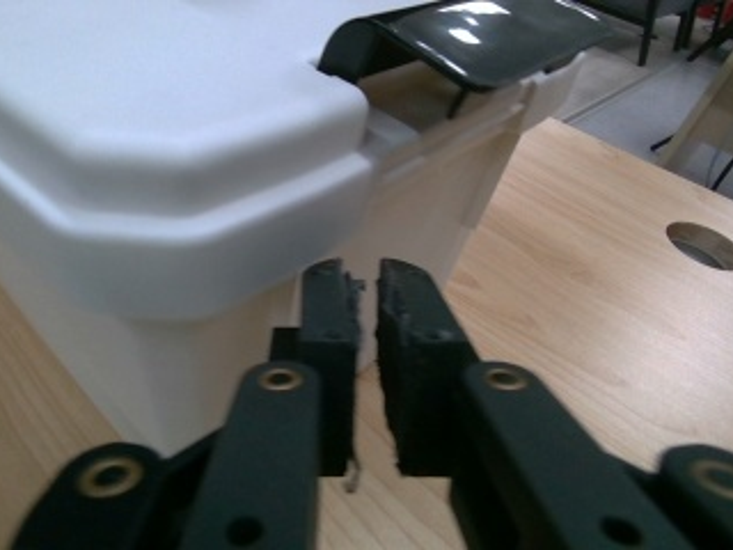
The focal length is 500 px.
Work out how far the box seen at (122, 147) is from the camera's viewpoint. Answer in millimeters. 67
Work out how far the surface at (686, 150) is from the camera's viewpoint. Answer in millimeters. 1362
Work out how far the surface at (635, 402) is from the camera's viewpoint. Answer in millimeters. 241
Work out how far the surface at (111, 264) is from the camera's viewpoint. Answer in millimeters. 71
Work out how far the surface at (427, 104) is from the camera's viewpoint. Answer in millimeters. 100
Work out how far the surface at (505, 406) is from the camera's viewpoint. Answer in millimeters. 66
